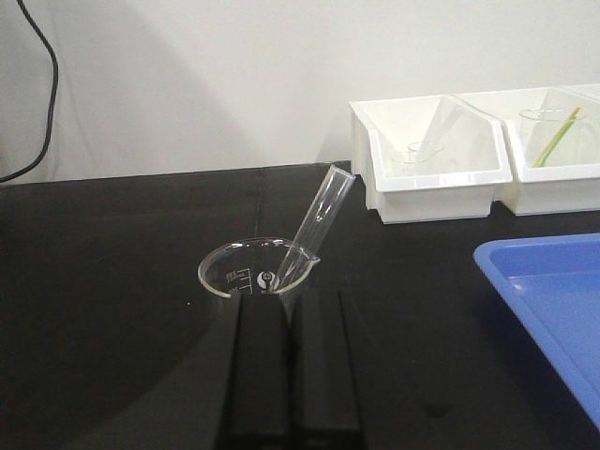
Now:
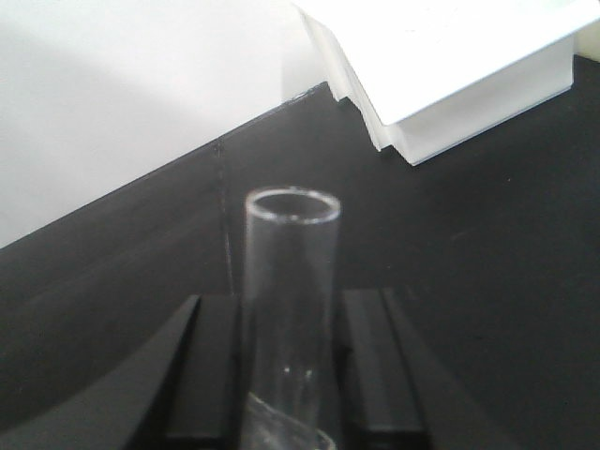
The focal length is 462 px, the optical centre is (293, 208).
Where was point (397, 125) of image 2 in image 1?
[385, 194]
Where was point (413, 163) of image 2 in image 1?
[385, 222]
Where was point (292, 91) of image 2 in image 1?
[324, 158]
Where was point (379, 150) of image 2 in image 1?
[368, 209]
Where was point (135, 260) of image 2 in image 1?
[188, 217]
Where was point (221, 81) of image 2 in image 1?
[282, 132]
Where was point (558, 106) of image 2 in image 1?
[476, 223]
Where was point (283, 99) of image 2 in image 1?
[316, 161]
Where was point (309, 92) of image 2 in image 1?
[336, 163]
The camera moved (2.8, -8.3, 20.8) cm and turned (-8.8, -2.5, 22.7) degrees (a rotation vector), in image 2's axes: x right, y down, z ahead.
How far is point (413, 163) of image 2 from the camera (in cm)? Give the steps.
In image 1: (385, 222)
Lens distortion: small
Corrected for the turn = (385, 222) rotated by (8.8, 2.5, -22.7) degrees = (391, 111)
Disparity in y = 111 - 163 = -52 px
Pixels from centre = 111 - 208 = -97 px
Depth = (focal length * move down - pixels from centre * move ahead) / disparity = (462 * (-8.3) - (-97) * 20.8) / (-52) = (-3834.6 - (-2017.6)) / (-52) = -1817 / (-52) = 34.9 cm
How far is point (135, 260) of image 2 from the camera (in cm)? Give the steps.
In image 1: (188, 217)
Lens distortion: small
Corrected for the turn = (188, 217) rotated by (8.8, 2.5, -22.7) degrees = (206, 184)
Disparity in y = 184 - 260 = -76 px
Pixels from centre = 184 - 208 = -24 px
Depth = (focal length * move down - pixels from centre * move ahead) / disparity = (462 * (-8.3) - (-24) * 20.8) / (-76) = (-3834.6 - (-499.2)) / (-76) = -3335.4 / (-76) = 43.9 cm
